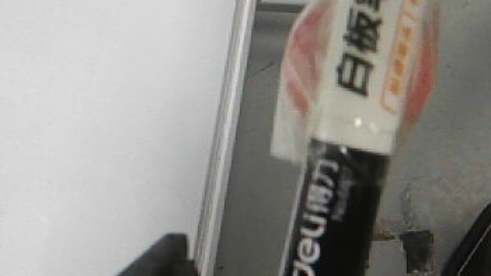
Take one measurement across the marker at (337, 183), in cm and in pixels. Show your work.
Physical span: about 1.4 cm
Endpoints: (302, 176), (380, 192)
Span in the image = sqrt((380 - 302)^2 + (192 - 176)^2) = 80 px
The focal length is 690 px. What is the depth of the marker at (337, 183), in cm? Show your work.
Depth = focal length * physical span / span in the image = 690 * 1.4 / 80 = 12.1 cm
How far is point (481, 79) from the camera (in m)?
1.21
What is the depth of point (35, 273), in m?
0.33
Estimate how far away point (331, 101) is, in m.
0.12
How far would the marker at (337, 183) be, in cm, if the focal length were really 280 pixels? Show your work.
Depth = focal length * physical span / span in the image = 280 * 1.4 / 80 = 4.9 cm
